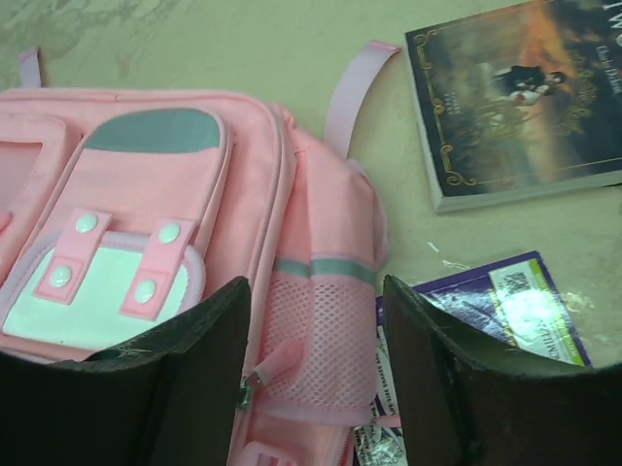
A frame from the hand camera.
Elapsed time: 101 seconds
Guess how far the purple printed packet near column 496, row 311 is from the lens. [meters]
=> 0.222
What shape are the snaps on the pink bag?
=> Round
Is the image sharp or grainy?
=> Somewhat grainy
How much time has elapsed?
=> 101 seconds
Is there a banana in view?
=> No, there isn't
